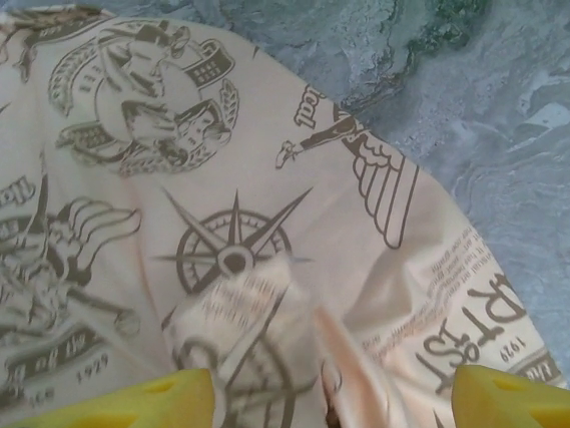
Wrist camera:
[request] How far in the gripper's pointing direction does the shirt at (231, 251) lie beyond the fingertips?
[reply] 14.7 cm
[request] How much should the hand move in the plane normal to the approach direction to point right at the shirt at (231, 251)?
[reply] Left: 6.1 cm, down: 3.8 cm
